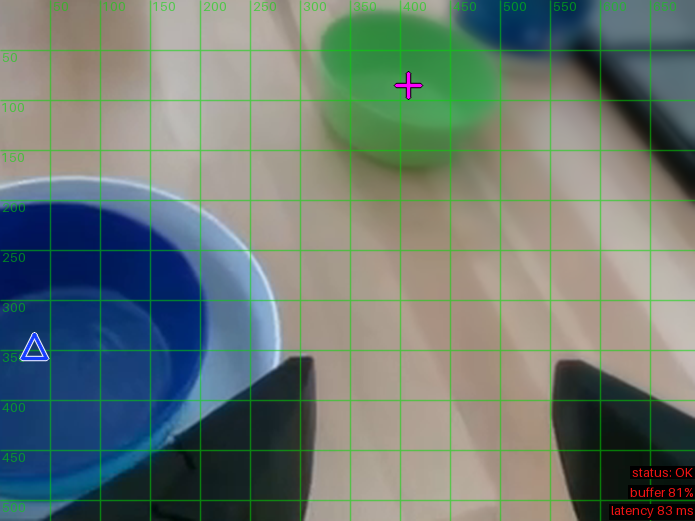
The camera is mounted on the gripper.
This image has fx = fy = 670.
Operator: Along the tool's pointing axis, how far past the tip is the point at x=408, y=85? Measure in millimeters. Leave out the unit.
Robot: 403
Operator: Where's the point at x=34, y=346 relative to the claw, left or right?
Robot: left
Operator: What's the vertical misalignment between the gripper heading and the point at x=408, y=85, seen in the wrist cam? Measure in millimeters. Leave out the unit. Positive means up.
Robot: 16
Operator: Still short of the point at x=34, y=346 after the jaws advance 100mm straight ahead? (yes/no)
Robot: Yes.
